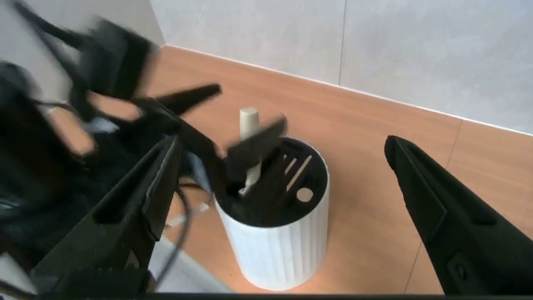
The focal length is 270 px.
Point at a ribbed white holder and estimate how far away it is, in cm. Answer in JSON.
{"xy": [280, 252], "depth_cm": 31.9}
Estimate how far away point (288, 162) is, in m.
0.353
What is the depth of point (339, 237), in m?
0.472
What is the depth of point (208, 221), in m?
0.529
